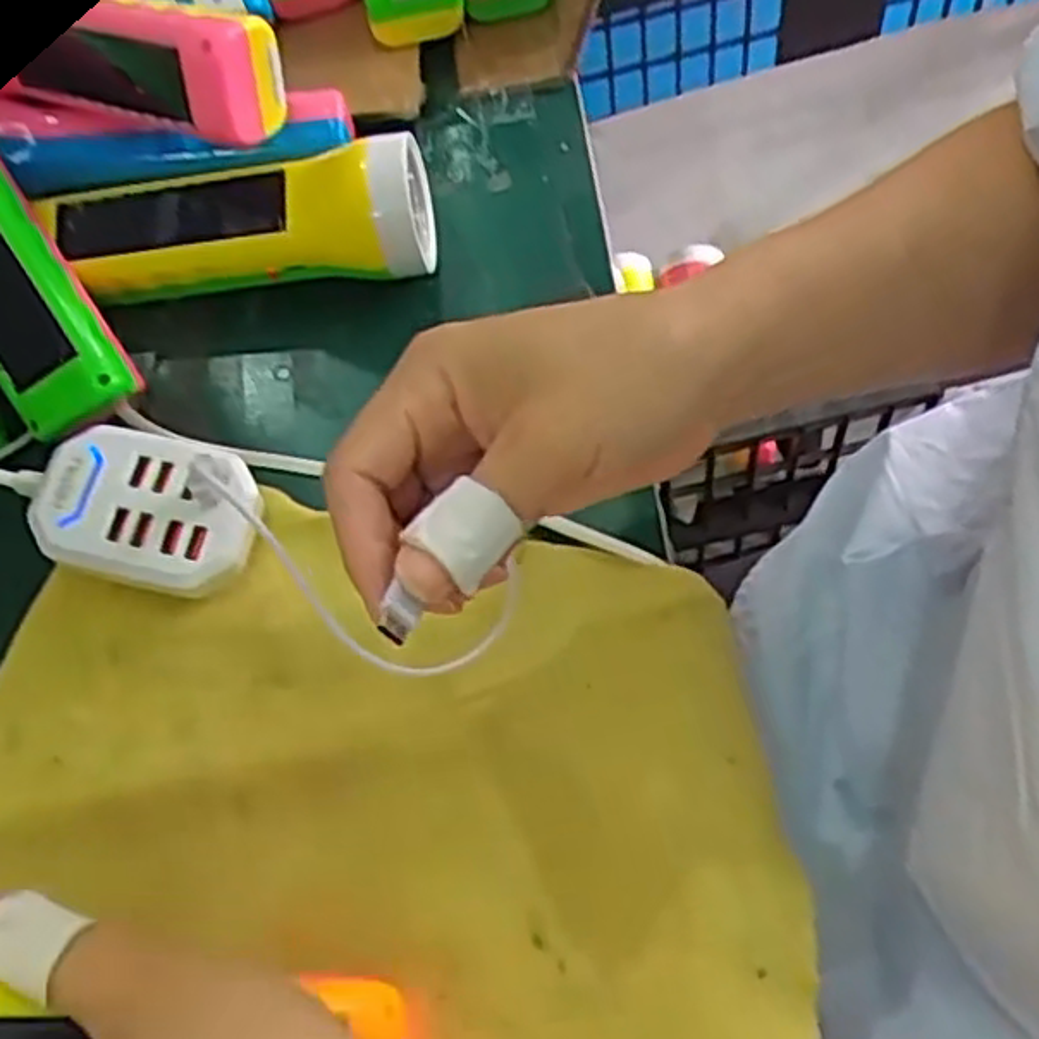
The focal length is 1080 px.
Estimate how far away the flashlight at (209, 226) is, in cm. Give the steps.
Edges: (67, 261), (432, 201)
Physical size ≈ 14.8 cm
Size in pixels = sqrt((432 - 67)^2 + (261 - 201)^2) = 370 px
Distance from the camera = focal length * physical size / size in pixels = 1080 * 14.8 / 370 = 43.2 cm
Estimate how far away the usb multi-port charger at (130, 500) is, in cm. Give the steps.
Edges: (39, 480), (254, 539)
Physical size ≈ 7.9 cm
Size in pixels = sqrt((254 - 39)^2 + (539 - 480)^2) = 223 px
Distance from the camera = focal length * physical size / size in pixels = 1080 * 7.9 / 223 = 38.3 cm
